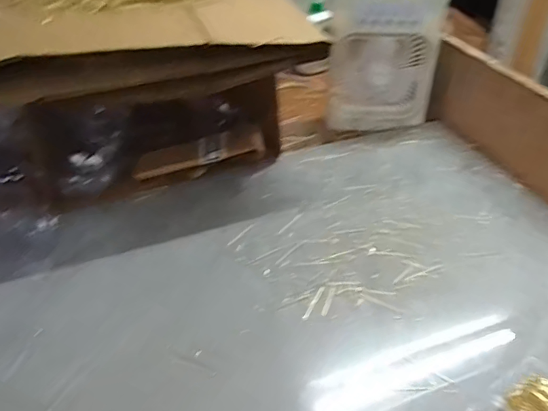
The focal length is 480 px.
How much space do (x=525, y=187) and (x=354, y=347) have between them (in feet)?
1.394

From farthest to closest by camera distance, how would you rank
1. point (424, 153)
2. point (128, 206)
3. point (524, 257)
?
point (424, 153)
point (128, 206)
point (524, 257)

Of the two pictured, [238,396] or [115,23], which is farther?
[115,23]

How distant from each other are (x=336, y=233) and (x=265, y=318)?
17.4 cm

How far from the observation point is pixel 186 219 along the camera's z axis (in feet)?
2.266

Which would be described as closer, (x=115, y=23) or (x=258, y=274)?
(x=258, y=274)

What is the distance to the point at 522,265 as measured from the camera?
0.598m

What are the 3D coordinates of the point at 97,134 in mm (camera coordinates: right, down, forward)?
(-286, -115, 791)

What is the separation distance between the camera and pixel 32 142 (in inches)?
28.66

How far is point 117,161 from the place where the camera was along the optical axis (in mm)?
749

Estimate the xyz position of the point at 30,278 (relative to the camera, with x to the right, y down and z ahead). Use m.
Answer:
(-0.296, 0.089, 0.595)

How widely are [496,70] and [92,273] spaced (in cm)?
64.2

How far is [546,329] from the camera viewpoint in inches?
20.55

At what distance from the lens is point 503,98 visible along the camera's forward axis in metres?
0.717

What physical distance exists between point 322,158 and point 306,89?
10.82 inches

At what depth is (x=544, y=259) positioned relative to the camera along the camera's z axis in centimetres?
60.2

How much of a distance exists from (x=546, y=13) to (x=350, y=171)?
1.162m

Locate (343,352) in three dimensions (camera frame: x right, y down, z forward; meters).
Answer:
(0.075, 0.157, 0.505)

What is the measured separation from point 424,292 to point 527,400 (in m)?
0.159

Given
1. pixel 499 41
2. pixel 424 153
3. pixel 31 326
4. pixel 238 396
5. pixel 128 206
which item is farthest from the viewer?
pixel 499 41

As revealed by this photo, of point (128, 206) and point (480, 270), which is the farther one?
point (128, 206)

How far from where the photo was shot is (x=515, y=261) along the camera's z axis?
0.603 m

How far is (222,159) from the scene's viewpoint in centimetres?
72.7
